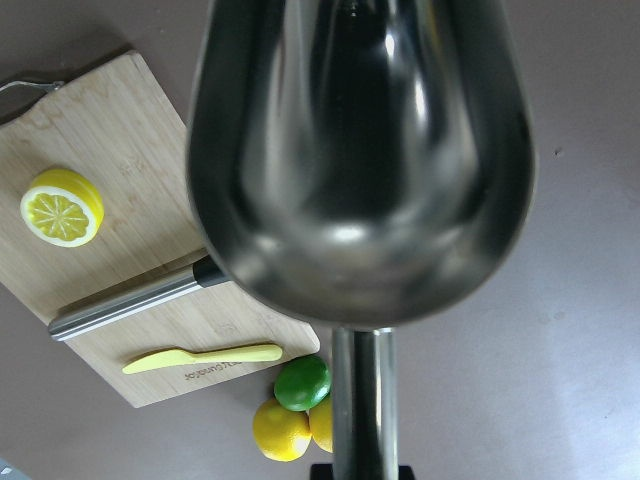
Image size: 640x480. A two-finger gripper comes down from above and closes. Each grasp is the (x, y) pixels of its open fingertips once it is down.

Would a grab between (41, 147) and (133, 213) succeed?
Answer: No

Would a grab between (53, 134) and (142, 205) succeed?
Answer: No

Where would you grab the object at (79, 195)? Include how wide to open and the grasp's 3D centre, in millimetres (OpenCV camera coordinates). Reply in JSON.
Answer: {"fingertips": [[21, 172], [109, 237]], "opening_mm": 83, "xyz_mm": [-211, -27, 383]}

